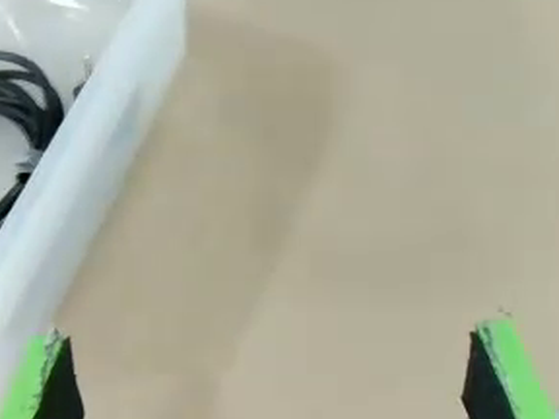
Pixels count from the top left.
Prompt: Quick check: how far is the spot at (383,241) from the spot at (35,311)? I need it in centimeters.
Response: Around 20.1 centimeters, point to point.

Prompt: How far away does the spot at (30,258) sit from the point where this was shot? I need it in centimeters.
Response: It's 30.9 centimeters away.

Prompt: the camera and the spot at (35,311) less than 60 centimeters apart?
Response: yes

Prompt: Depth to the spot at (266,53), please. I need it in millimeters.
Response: Looks like 462 millimeters.

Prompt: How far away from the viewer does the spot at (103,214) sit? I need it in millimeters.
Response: Looks like 415 millimeters.

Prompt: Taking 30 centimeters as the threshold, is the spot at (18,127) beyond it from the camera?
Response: yes

